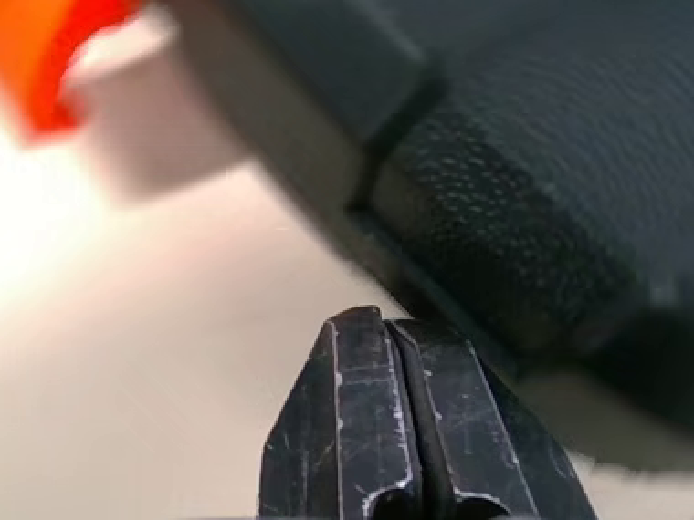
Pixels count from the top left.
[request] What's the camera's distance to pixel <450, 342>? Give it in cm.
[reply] 8.1 cm from the camera.
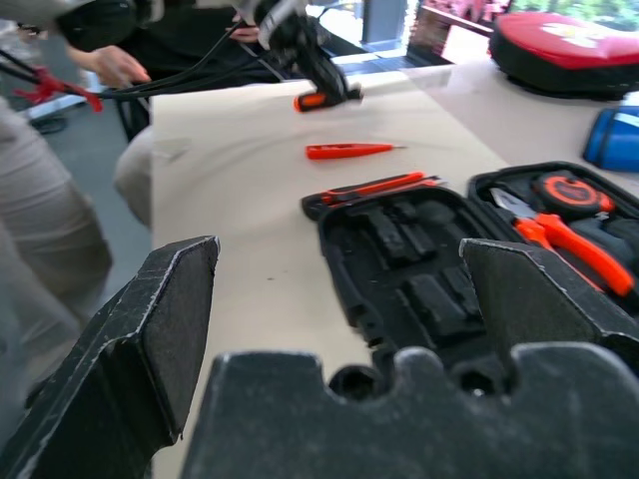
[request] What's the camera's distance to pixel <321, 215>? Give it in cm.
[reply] 33.6 cm from the camera.
